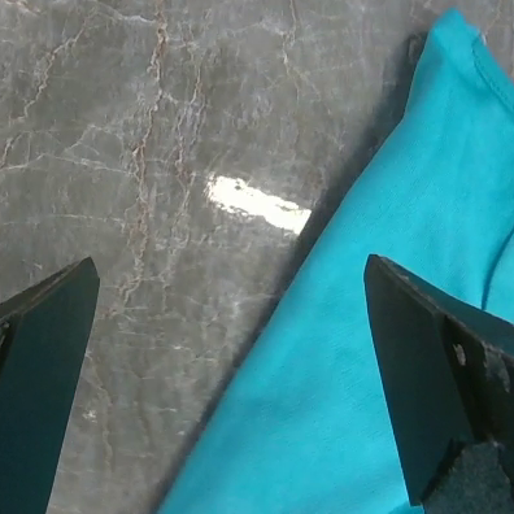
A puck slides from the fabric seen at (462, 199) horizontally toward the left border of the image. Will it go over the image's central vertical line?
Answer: yes
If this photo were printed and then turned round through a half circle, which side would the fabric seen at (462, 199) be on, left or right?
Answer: left
